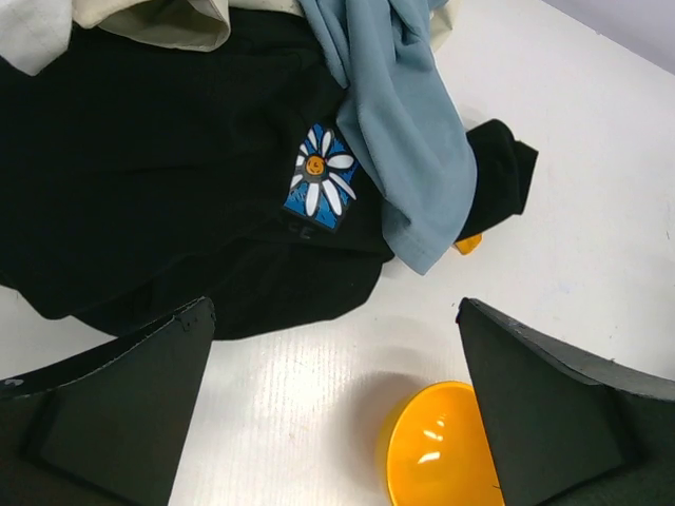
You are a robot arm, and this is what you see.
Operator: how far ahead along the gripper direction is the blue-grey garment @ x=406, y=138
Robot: 17 centimeters.
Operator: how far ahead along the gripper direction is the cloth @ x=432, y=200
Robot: 16 centimeters.
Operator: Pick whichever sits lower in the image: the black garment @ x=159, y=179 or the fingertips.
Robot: The fingertips.
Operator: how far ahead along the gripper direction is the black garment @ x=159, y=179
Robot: 8 centimeters.
